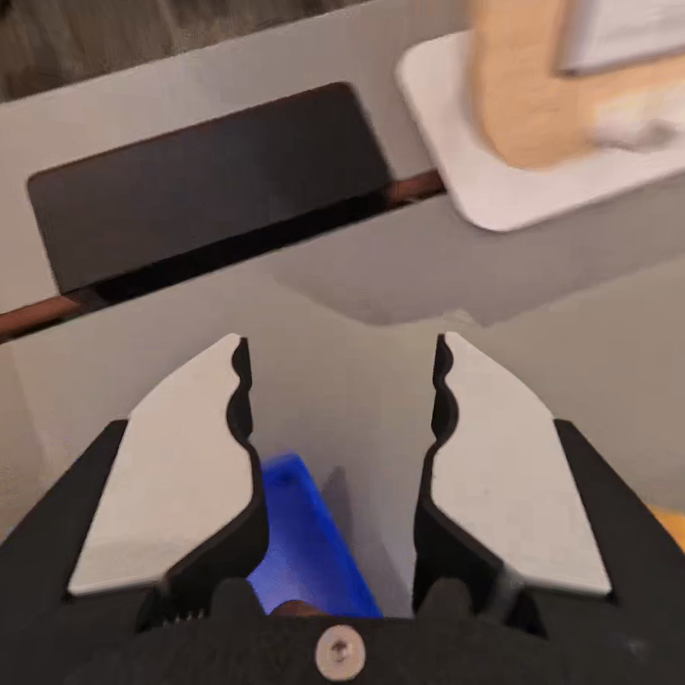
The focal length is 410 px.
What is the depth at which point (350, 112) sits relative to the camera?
0.334 meters

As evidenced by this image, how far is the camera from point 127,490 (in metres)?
0.073

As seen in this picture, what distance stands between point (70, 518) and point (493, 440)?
3.09 inches

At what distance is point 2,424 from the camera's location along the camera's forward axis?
27.1 cm

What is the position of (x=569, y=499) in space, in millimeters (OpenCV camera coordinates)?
(40, 28, 70)

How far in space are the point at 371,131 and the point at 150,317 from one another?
0.218 m

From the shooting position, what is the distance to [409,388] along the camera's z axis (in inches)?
11.26

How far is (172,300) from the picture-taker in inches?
11.60

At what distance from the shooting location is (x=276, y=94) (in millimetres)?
335

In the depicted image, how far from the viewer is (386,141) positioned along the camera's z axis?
12.96 inches

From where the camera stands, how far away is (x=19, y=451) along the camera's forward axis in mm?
268

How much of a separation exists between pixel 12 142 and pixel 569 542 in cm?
41.8

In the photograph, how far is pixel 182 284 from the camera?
0.298m

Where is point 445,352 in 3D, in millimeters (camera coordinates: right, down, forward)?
(29, 3, 115)

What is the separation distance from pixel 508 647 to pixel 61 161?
0.390m

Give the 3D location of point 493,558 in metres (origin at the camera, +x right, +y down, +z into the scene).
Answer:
(0.023, 0.033, 0.061)
